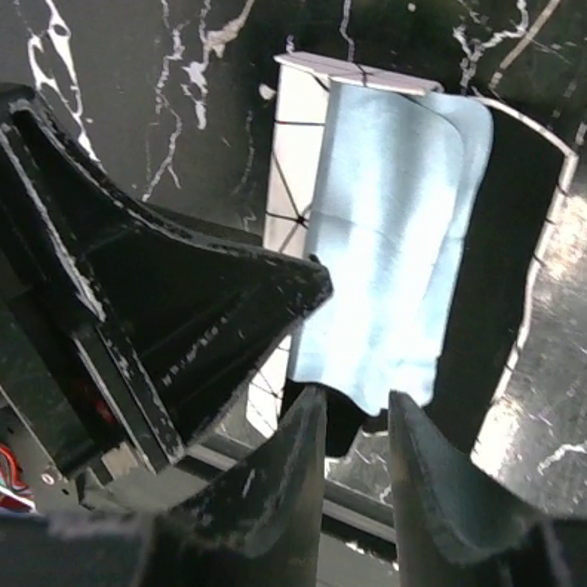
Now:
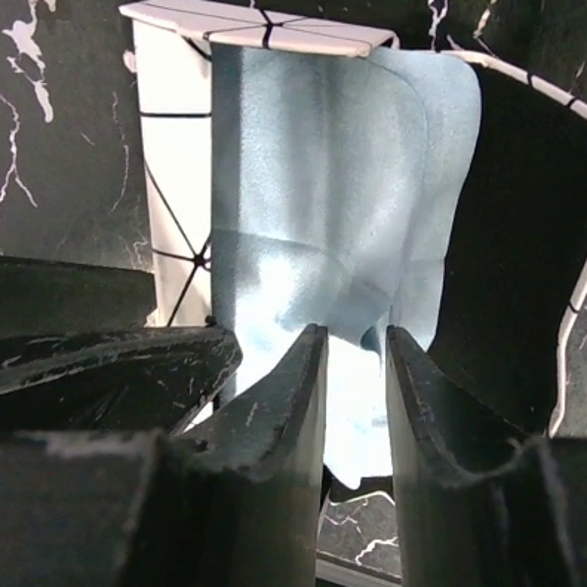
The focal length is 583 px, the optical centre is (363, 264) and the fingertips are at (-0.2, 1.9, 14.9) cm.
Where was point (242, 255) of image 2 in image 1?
[326, 231]
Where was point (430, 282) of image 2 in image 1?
[452, 252]
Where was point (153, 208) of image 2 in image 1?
[273, 183]
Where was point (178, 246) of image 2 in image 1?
[287, 210]
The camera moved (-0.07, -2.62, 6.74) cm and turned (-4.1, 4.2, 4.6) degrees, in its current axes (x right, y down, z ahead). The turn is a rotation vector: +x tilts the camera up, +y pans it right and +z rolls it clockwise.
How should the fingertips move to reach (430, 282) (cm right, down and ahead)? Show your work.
Same point in image 1: (452, 252)
Lens distortion: small
Without the rotation = (452, 252) rotated by (4.1, -4.2, -4.6) degrees = (406, 205)
Shift in y = 205 - 282 = -77 px
Pixels from centre = 205 - 264 = -59 px
Depth = (focal length * move down - pixels from centre * move ahead) / shift = (583 * (-2.62) - (-59) * 6.74) / (-77) = (-1527.46 - (-397.66)) / (-77) = -1129.8 / (-77) = 14.7 cm
Right of the camera = (x - centre x) * depth / focal length = (430 - 363) * 14.7 / 583 = 1.7 cm
Down from the camera = (y - centre y) * depth / focal length = (282 - 264) * 14.7 / 583 = 0.5 cm
Offset = (right, down, depth) - fingertips = (1.7, 0.5, 14.7) - (-0.2, 1.9, 14.9) = (1.9, -1.4, -0.2) cm
Between the fingers? maybe
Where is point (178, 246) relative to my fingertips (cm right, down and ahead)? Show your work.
Same point in image 1: (287, 210)
Lens distortion: small
Without the rotation = (287, 210) rotated by (4.1, -4.2, -4.6) degrees = (236, 175)
Shift in y = 175 - 246 = -71 px
Pixels from centre = 175 - 264 = -89 px
Depth = (focal length * move down - pixels from centre * move ahead) / shift = (583 * (-2.62) - (-89) * 6.74) / (-71) = (-1527.46 - (-599.86)) / (-71) = -927.6 / (-71) = 13.1 cm
Right of the camera = (x - centre x) * depth / focal length = (178 - 363) * 13.1 / 583 = -4.2 cm
Down from the camera = (y - centre y) * depth / focal length = (246 - 264) * 13.1 / 583 = -0.4 cm
Offset = (right, down, depth) - fingertips = (-4.2, -0.4, 13.1) - (-0.2, 1.9, 14.9) = (-4.0, -2.3, -1.8) cm
Between the fingers? no
